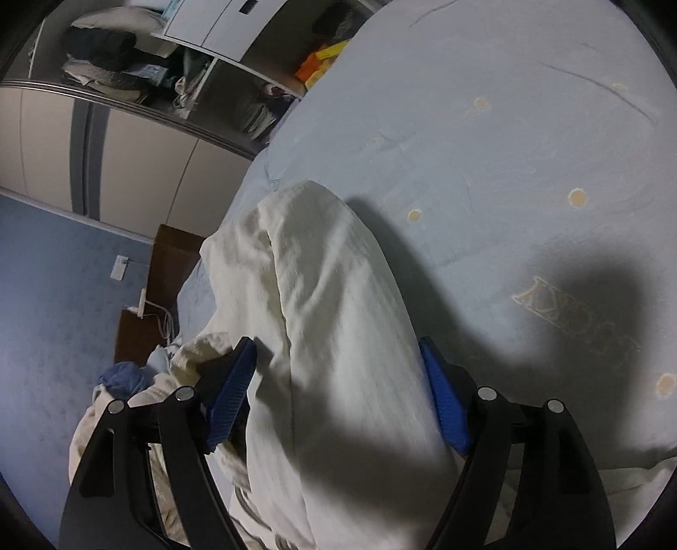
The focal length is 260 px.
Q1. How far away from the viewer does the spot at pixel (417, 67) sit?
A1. That's 0.198 m.

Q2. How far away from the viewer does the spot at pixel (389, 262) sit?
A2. That's 0.181 m.

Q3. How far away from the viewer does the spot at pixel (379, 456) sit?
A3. That's 0.079 m.

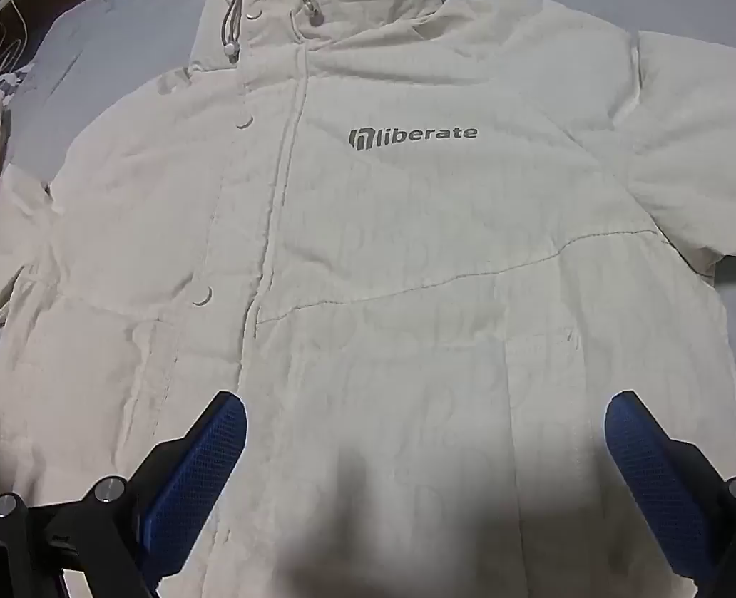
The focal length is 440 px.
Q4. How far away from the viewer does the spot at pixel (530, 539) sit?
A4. That's 0.142 m.

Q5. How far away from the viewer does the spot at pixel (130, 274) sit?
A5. That's 0.294 m.

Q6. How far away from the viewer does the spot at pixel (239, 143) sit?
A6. That's 0.314 m.

